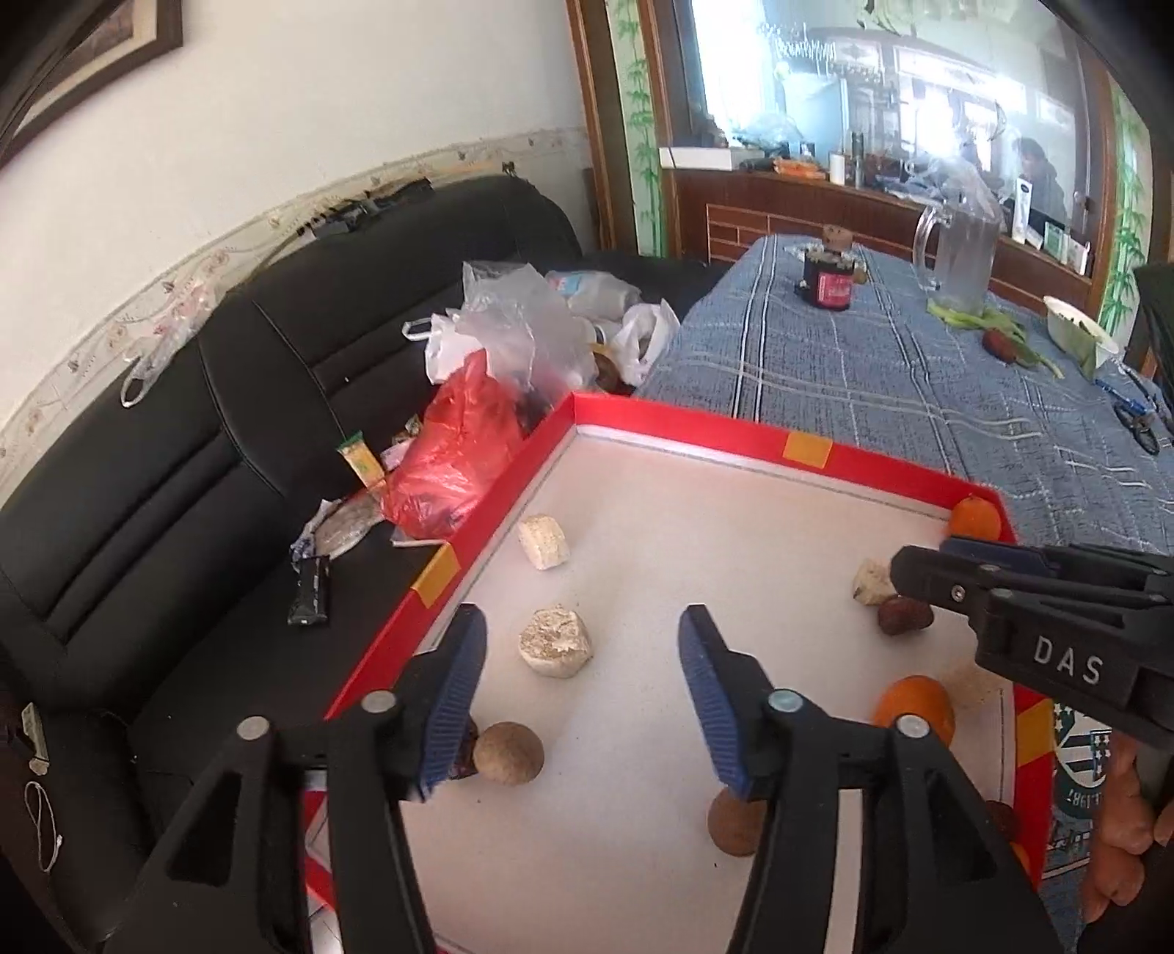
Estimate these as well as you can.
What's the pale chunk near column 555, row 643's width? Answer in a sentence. The true width of the pale chunk near column 555, row 643 is 2.6 cm.
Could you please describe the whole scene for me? A gripper with dark arms and blue ridged pads reaches over a white tray with a red rim, which holds pale chunks, round brown items and orange fruit. To the left is a black sofa with plastic bags on it, and behind the tray is a table with a blue patterned cloth. A large mirror or glass panel and a pale wall are in the background.
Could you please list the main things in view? Gripper, red-rimmed tray, pale chunks, round brown items, orange fruit, black sofa, plastic bags, blue tablecloth, clear pitcher
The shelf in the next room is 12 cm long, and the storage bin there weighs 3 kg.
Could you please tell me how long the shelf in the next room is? 12 cm
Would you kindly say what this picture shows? It shows a gripper held over a red-rimmed white tray of small food-like items, in a room with a black sofa and a cloth-covered table.
